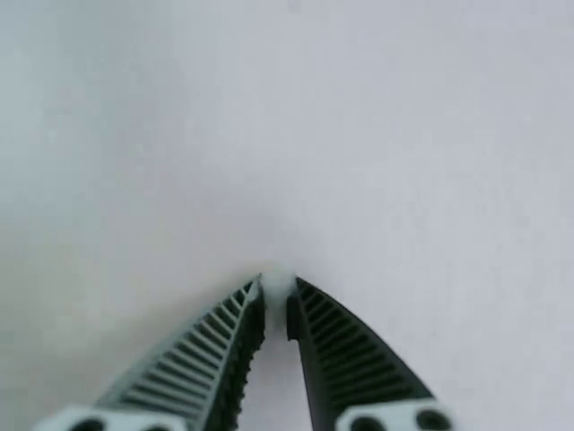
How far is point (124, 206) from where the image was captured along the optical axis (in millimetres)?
149

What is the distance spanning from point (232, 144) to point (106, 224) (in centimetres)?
5.5

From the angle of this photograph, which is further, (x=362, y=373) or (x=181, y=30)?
(x=181, y=30)

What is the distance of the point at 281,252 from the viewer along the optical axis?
149mm

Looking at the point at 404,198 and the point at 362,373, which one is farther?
the point at 404,198

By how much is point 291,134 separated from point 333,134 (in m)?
0.01

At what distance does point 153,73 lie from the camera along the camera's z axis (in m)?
0.15

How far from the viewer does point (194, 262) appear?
0.15m

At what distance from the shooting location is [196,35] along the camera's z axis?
14.9cm

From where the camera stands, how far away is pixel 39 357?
14.9 cm

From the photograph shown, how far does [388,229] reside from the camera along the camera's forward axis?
15.0 centimetres

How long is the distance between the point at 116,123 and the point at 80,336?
7.9cm

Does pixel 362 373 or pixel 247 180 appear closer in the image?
pixel 362 373

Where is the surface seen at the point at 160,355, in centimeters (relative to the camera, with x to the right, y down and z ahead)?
(-2.9, 3.1, 9.2)

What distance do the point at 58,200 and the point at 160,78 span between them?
2.30 inches

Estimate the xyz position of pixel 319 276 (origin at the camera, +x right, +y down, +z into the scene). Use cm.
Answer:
(1.2, 2.2, 15.0)

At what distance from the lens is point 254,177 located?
0.490 feet

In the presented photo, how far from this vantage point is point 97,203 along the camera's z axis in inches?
5.88

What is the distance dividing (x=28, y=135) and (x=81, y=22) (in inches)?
1.79

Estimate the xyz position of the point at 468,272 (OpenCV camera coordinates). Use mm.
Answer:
(67, 21, 151)

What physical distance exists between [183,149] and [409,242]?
9.0 cm
